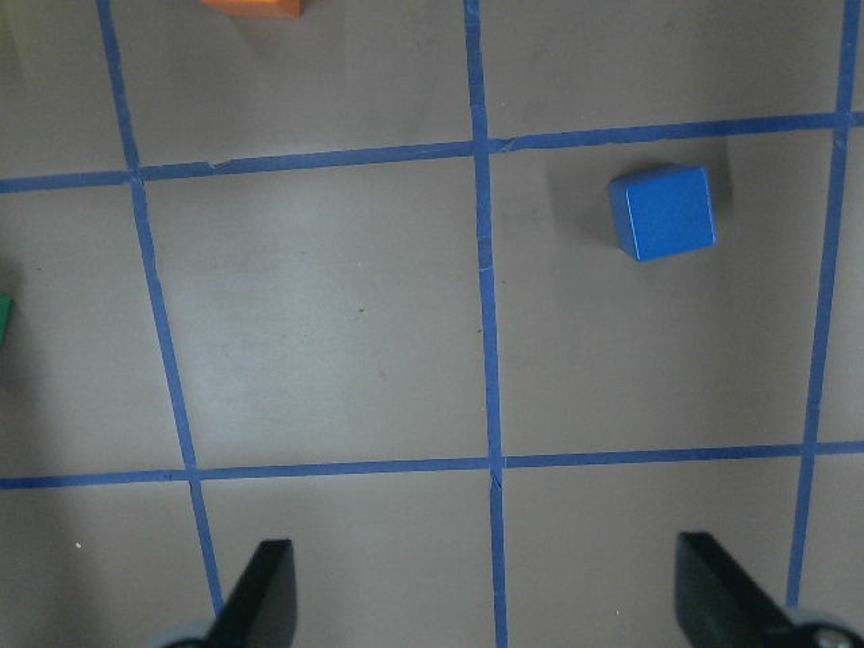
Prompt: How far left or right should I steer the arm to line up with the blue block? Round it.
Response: 5 inches right.

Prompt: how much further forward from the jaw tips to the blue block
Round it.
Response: 9 inches.

